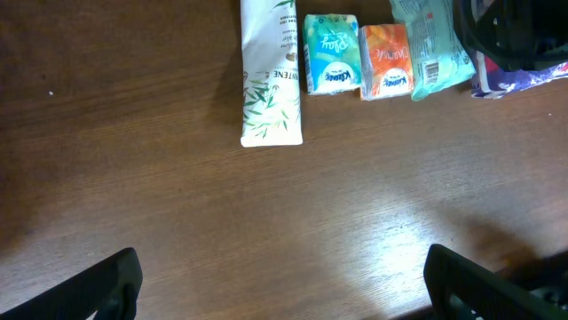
How far must you still advance to be level with the teal packet at [332, 56]?

23.0 cm or so.

How far to the left or right of where the gripper is pointing is the teal packet at [332, 56]?

For the teal packet at [332, 56]: 4.7 cm right.

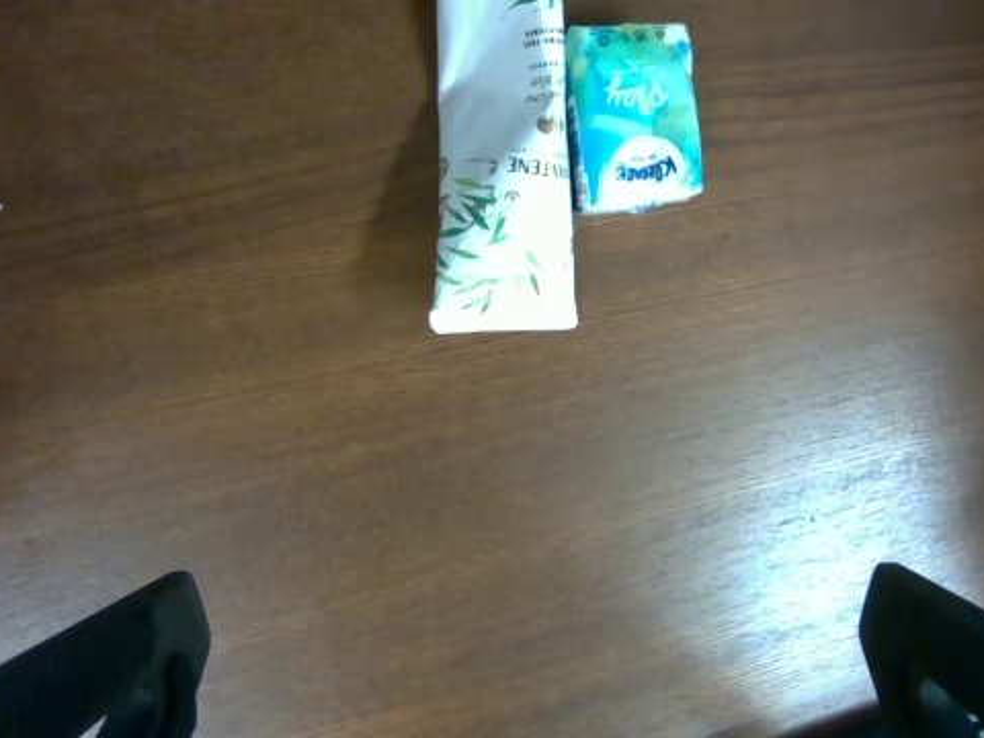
How far must you still advance to be level with the teal tissue pack at [634, 134]?

22.8 cm or so.

How far to the left or right of where the gripper is pointing is the white tube at [503, 203]?

For the white tube at [503, 203]: 1.4 cm left.

